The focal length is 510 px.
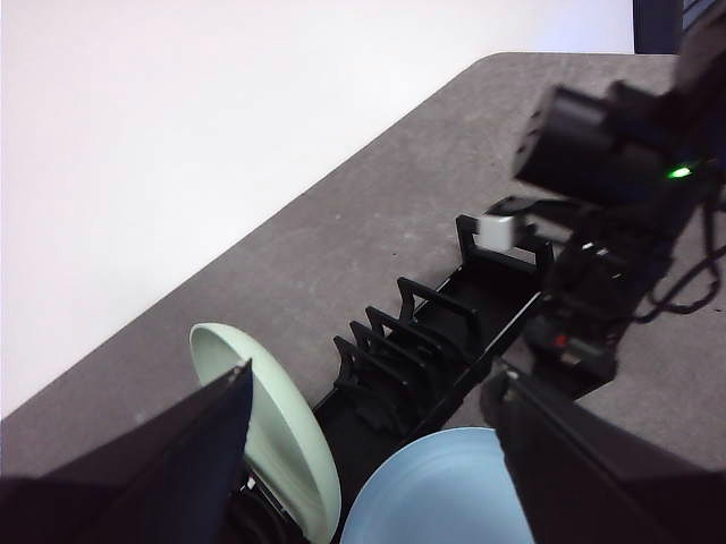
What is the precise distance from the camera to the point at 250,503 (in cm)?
46.8

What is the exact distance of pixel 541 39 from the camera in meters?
1.23

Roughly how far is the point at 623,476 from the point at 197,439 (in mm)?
73

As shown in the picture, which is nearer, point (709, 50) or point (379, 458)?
point (709, 50)

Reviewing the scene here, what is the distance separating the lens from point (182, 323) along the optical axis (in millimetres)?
741

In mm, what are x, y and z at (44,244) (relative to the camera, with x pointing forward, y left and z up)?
(681, 430, 38)

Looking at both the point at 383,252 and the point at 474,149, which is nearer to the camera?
the point at 383,252

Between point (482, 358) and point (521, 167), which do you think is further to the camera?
point (482, 358)

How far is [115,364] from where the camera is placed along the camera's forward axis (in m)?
0.72

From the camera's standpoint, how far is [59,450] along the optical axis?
2.058ft

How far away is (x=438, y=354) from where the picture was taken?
46.2 centimetres

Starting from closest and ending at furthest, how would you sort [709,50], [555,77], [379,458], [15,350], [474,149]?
[709,50], [379,458], [15,350], [474,149], [555,77]

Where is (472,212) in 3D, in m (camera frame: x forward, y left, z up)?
(0.713, -0.139, 0.084)

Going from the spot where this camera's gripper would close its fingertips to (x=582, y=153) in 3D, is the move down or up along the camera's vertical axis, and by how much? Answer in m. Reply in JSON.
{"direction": "up", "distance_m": 0.095}

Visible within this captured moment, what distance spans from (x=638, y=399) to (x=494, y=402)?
1.253 feet

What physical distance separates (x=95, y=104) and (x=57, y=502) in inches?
28.88

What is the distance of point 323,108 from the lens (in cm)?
89.3

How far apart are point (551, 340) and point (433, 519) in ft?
0.61

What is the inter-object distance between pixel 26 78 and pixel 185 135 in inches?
7.90

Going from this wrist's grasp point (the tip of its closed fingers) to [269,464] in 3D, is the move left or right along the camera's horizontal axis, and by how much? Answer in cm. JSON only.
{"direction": "left", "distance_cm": 9.2}

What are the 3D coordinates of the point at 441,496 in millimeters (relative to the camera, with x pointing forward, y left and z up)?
(437, -59, -190)

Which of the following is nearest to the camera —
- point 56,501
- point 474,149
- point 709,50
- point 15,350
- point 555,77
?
point 56,501

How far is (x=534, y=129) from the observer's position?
0.30m

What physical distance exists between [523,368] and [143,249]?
22.32 inches

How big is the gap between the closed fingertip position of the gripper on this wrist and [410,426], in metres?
0.36

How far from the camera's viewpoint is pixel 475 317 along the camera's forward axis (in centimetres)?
48.1

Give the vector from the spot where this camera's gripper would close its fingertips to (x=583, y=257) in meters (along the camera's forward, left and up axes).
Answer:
(0.207, -0.139, 0.037)
